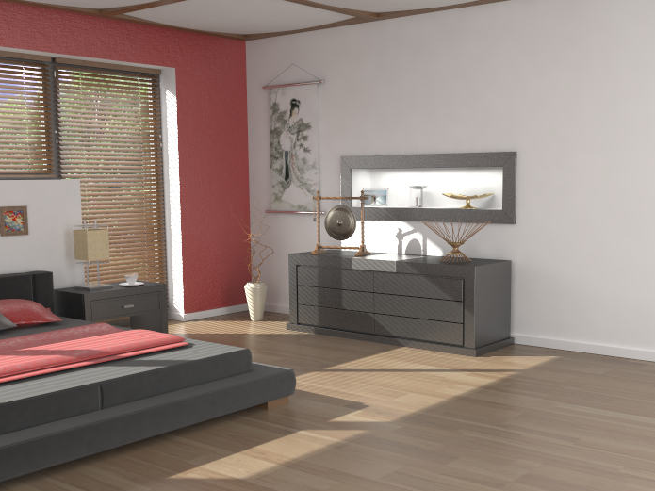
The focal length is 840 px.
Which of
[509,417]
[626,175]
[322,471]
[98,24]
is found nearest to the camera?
[322,471]

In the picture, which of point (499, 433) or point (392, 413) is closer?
point (499, 433)

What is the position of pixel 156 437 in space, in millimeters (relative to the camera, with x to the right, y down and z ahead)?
(-795, 897, 3894)

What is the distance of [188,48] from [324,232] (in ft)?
6.21

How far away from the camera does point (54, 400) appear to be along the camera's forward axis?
11.6ft

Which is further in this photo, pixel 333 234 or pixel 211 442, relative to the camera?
pixel 333 234

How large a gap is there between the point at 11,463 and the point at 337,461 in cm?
129

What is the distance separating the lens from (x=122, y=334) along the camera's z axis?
4.58 metres

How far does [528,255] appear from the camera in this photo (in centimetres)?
586

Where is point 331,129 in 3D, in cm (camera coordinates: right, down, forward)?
(3, -96, 697)

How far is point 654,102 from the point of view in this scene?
17.1 feet

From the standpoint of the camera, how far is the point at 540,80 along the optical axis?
18.8 feet

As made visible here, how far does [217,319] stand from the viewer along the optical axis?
722 centimetres

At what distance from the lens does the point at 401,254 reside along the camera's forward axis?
641 cm

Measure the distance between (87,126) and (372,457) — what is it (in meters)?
4.07

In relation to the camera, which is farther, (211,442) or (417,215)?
(417,215)

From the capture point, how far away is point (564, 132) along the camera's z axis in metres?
5.62

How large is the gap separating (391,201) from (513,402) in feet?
9.35

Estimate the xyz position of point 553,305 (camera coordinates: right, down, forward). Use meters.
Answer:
(1.58, 0.42, 5.75)

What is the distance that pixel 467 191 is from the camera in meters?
6.44

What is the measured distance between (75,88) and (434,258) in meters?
3.01

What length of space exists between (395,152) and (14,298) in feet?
9.76

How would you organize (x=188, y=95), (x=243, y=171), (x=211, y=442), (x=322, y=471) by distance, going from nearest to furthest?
(x=322, y=471)
(x=211, y=442)
(x=188, y=95)
(x=243, y=171)
